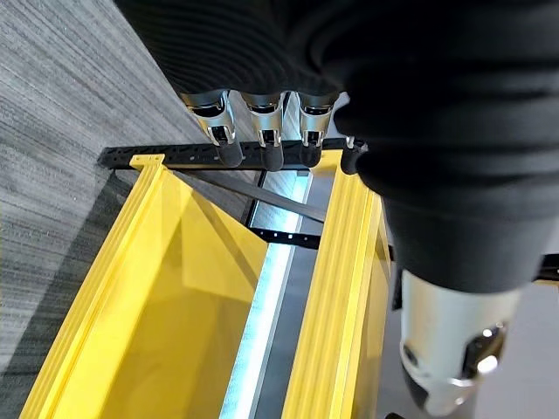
am i right that the spot at <176, 58> is further from camera than the spot at <40, 168>
(yes/no)
Answer: no
Which is further off, the spot at <477, 159> or the spot at <303, 389>?
Answer: the spot at <303, 389>
Between the spot at <148, 287> and the spot at <141, 140>, what's closest to the camera?
Answer: the spot at <148, 287>
please estimate depth for the spot at <141, 401>
No need to be exact.
Answer: 40 cm
Could you work out the distance between the spot at <176, 58> and the spot at <303, 389>? No need to be exact.
Answer: 24 cm
